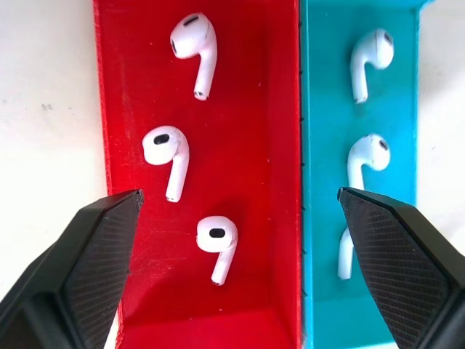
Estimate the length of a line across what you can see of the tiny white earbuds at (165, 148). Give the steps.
Actual size ≈ 3.2 cm
Edges: (154, 128), (184, 182)
Size in pixels = √((184 − 154)² + (182 − 128)²) = 62 px
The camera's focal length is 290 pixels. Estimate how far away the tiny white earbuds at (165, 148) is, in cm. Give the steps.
Depth = focal length × actual size ÷ size in pixels = 290 × 3.2 ÷ 62 = 15.0 cm
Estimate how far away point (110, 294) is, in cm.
7.5
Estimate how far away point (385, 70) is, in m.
0.169
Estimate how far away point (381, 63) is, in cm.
15.6
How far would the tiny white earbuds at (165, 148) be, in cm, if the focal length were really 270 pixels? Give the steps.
Depth = focal length × actual size ÷ size in pixels = 270 × 3.2 ÷ 62 = 13.9 cm
